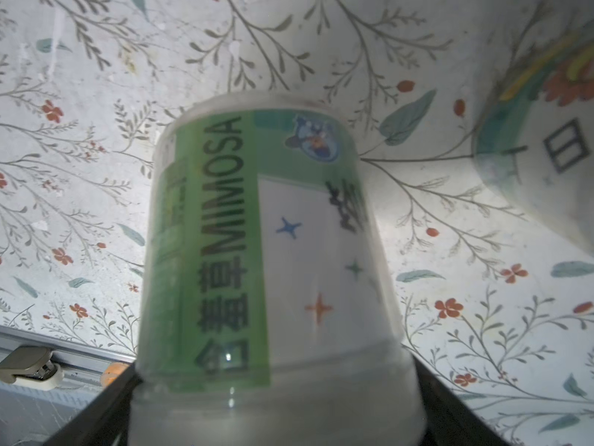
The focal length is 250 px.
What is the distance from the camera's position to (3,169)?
18.5 cm

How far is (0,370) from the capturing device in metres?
0.265

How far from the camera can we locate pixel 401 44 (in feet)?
0.434

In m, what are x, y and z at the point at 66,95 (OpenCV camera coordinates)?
(-0.155, -0.079, 0.157)

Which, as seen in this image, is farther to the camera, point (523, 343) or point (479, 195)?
point (523, 343)

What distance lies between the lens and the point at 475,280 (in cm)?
18.6

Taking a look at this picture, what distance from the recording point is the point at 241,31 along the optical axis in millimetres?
135

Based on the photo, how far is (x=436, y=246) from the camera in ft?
0.583

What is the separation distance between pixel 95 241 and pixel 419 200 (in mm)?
258

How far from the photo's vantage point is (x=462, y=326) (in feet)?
0.669

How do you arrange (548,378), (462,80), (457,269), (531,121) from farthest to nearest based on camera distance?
(548,378) → (457,269) → (462,80) → (531,121)

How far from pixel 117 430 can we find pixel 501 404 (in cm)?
30.1

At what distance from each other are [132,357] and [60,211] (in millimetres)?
165

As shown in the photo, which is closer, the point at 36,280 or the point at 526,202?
the point at 526,202

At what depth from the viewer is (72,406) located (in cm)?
32.5

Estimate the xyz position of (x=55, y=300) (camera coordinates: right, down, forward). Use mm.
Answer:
(-250, 75, 244)

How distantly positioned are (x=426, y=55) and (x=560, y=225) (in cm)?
9.4
